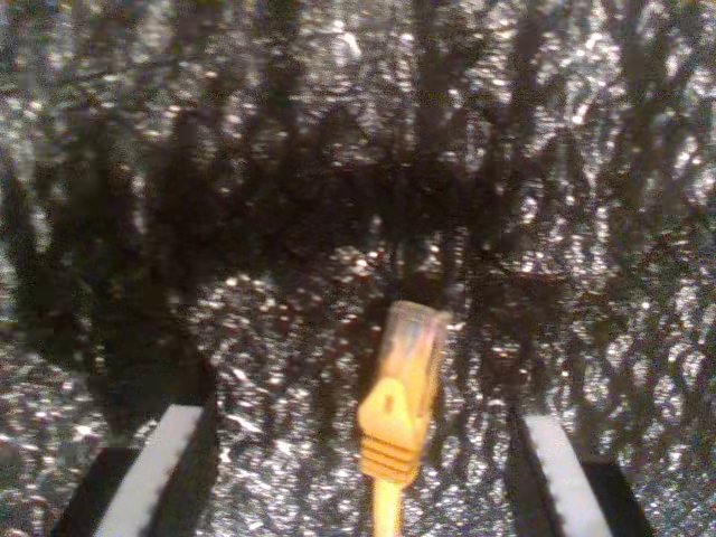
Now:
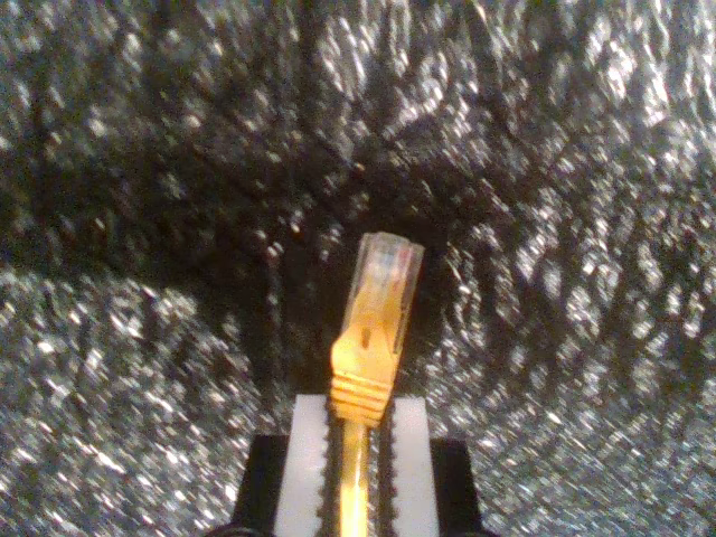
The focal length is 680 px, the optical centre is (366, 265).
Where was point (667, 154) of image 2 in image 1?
out of view
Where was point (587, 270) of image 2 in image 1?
[673, 359]
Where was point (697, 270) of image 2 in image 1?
out of view
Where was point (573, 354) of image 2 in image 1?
[658, 434]
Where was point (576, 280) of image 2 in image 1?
[662, 368]
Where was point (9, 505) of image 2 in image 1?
out of view
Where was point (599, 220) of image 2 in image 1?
[684, 315]
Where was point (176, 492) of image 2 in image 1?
out of view
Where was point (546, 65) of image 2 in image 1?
[637, 184]
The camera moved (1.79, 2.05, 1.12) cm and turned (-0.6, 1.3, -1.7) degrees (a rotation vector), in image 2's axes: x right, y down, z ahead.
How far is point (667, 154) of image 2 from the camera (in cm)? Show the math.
Match in image 1: out of view, so can't triangulate
Estimated depth: about 13.9 cm
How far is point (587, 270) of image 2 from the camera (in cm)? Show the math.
Match in image 1: (673, 359)
Lens distortion: small
Without the rotation = (673, 359) rotated by (0.6, -1.3, 1.7) degrees = (651, 360)
Disparity in y = 360 - 270 = 90 px
Pixels from centre = 360 - 265 = 95 px
Depth = (focal length * move down - pixels from centre * move ahead) / disparity = (680 * 2.05 - 95 * 1.12) / 90 = (1394 - 106.4) / 90 = 1287.6 / 90 = 14.3 cm
